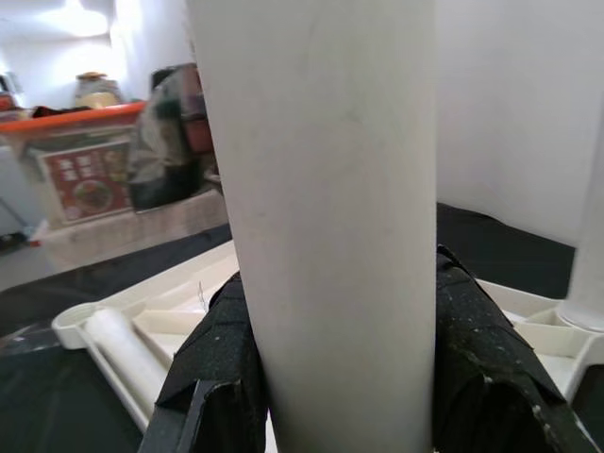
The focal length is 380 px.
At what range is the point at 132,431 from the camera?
1.079 feet

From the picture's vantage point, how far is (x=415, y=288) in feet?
0.195

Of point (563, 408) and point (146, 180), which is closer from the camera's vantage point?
point (563, 408)

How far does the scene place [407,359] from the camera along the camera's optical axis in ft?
0.201

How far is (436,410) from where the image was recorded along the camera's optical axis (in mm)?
67

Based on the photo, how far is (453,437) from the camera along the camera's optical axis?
0.063 m

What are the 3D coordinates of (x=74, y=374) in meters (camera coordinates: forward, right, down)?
(0.416, -0.250, 0.168)

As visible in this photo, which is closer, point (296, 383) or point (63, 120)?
point (296, 383)

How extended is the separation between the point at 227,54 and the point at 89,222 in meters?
1.023

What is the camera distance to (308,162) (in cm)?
5.4

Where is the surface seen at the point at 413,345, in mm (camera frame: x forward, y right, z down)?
(61, 18, 20)

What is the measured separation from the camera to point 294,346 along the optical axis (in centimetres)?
6.1

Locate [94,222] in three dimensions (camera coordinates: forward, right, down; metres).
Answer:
(0.935, -0.510, 0.004)

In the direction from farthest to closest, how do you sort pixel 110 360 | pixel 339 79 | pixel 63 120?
1. pixel 63 120
2. pixel 110 360
3. pixel 339 79

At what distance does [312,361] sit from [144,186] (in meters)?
0.988

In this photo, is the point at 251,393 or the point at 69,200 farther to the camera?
the point at 69,200

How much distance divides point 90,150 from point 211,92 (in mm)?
1007

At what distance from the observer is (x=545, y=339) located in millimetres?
336

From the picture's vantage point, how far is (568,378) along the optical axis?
0.293 meters

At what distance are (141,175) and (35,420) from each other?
68.0 cm

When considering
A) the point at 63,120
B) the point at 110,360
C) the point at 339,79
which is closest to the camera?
the point at 339,79

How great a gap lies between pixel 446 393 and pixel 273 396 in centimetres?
3.0

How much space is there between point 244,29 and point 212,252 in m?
0.490
